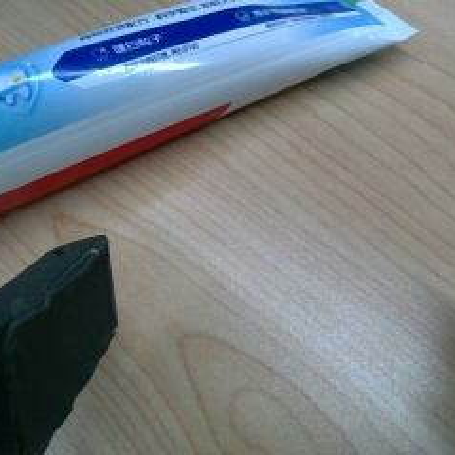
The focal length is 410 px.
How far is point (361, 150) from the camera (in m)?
0.14
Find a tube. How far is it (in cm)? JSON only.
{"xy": [57, 124], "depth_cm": 11.2}
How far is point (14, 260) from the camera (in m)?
0.12
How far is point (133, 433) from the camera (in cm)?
9.9
